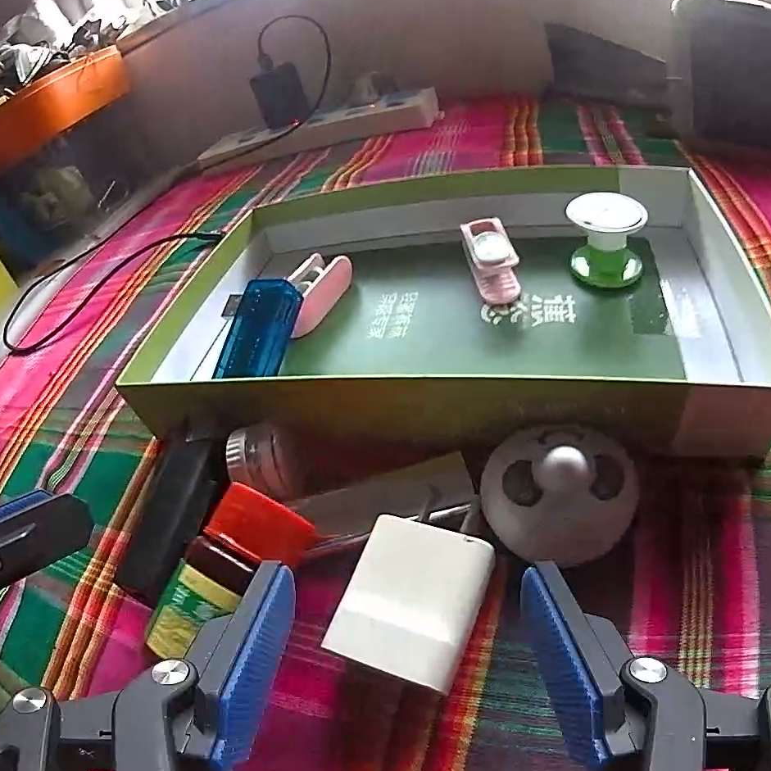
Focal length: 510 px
If this photo were rotated 90 degrees clockwise, would the bottle @ (222, 564) be below or above the white round fan?
(A) above
(B) below
Answer: A
In which direction, left or right, would the green-and-white spool travel across the frame if it were brought toward the middle?
(A) left
(B) right
Answer: A
Suppose a cable pulls the white charger and the green-and-white spool toward the lens at the same speed. Does the green-and-white spool arrive first?
(A) no
(B) yes
Answer: A
Reading the image from left to right, which do you come to first, the pink clip or the green-and-white spool?
(A) the pink clip
(B) the green-and-white spool
Answer: A
If the camera rolled a full turn around its lens axis, which side of the image would the blue case @ (260, 327) be on, right or left?
(A) left
(B) right
Answer: A
If the camera were centred on the white round fan and should pan to centre the pink clip, which pan direction would be an error, right or left?
(A) right
(B) left
Answer: A
